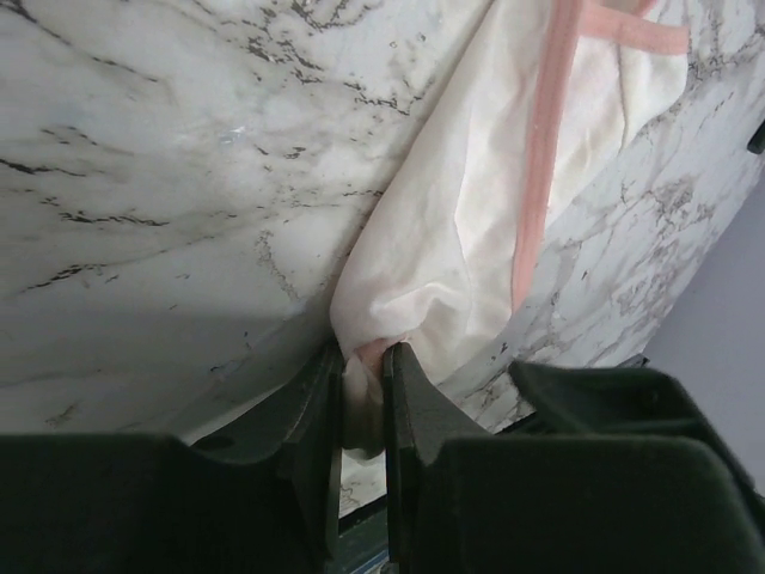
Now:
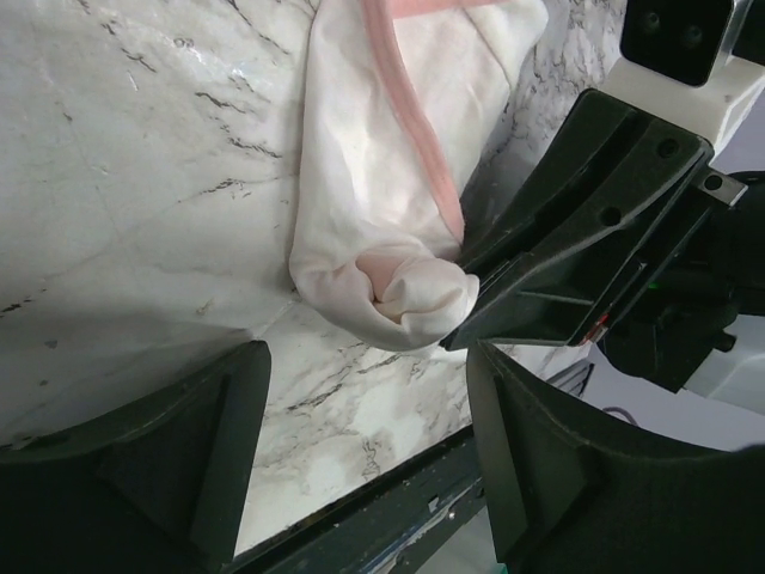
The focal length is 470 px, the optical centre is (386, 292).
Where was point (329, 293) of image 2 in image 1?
moved
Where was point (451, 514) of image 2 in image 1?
hidden
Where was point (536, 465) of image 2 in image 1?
on the gripper
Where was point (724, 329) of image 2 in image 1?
out of view
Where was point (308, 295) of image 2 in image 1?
moved
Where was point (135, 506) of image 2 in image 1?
on the gripper
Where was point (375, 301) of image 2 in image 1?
moved
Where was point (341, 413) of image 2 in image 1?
hidden
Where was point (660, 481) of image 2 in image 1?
on the gripper
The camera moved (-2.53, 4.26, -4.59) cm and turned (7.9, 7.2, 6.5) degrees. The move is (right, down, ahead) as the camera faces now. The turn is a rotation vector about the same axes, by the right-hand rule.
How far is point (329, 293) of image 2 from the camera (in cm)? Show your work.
Match in image 1: it moved, so can't triangulate
Estimated depth: about 14.3 cm
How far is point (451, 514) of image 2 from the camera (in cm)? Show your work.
Match in image 1: hidden, so can't triangulate
Estimated depth: about 41.8 cm
